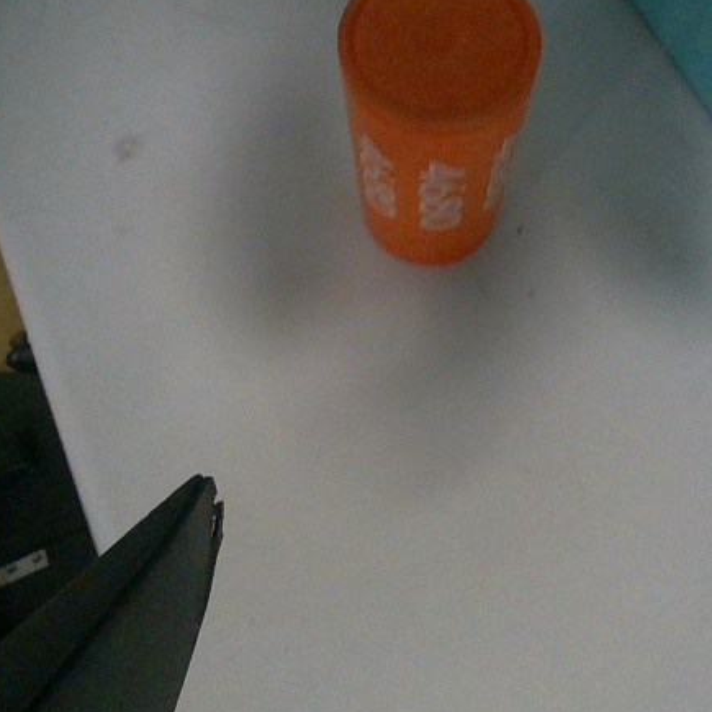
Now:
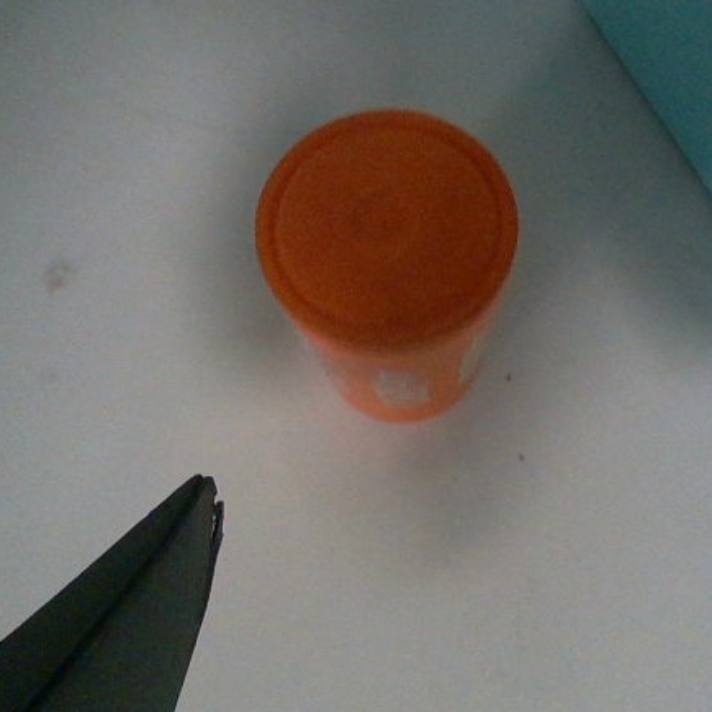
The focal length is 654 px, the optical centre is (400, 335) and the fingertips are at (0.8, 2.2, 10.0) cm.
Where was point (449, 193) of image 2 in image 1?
[489, 18]
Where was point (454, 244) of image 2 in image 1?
[493, 53]
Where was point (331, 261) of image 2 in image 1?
[398, 64]
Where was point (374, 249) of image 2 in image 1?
[430, 56]
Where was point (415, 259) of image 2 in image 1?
[462, 63]
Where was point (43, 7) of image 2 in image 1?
out of view
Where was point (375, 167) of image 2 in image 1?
[431, 0]
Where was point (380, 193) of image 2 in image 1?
[435, 18]
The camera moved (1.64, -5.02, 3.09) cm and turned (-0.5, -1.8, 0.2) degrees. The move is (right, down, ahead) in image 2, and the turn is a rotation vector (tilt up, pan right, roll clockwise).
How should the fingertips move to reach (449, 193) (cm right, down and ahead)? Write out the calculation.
In image 1: (489, 18)
Lens distortion: small
With the camera's turn undone = (489, 18) rotated by (0.5, 1.8, -0.2) degrees = (509, 9)
Disparity in y = 9 - 193 = -184 px
Pixels from centre = 9 - 335 = -326 px
Depth = (focal length * move down - pixels from centre * move ahead) / disparity = (654 * (-5.02) - (-326) * 3.09) / (-184) = (-3283.08 - (-1007.34)) / (-184) = -2275.74 / (-184) = 12.4 cm
Right of the camera = (x - centre x) * depth / focal length = (449 - 400) * 12.4 / 654 = 0.9 cm
Down from the camera = (y - centre y) * depth / focal length = (193 - 335) * 12.4 / 654 = -2.7 cm
From the fingertips = (right, down, depth) - fingertips = (0.9, -2.7, 12.4) - (0.8, 2.2, 10.0) = (0.1, -4.9, 2.4) cm
Would closing now pinch that exact spot? no
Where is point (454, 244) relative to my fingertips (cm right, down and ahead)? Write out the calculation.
In image 1: (493, 53)
Lens distortion: small
With the camera's turn undone = (493, 53) rotated by (0.5, 1.8, -0.2) degrees = (513, 44)
Disparity in y = 44 - 244 = -200 px
Pixels from centre = 44 - 335 = -291 px
Depth = (focal length * move down - pixels from centre * move ahead) / disparity = (654 * (-5.02) - (-291) * 3.09) / (-200) = (-3283.08 - (-899.19)) / (-200) = -2383.89 / (-200) = 11.9 cm
Right of the camera = (x - centre x) * depth / focal length = (454 - 400) * 11.9 / 654 = 1.0 cm
Down from the camera = (y - centre y) * depth / focal length = (244 - 335) * 11.9 / 654 = -1.7 cm
From the fingertips = (right, down, depth) - fingertips = (1.0, -1.7, 11.9) - (0.8, 2.2, 10.0) = (0.2, -3.9, 1.9) cm
Would closing now pinch that exact spot? no
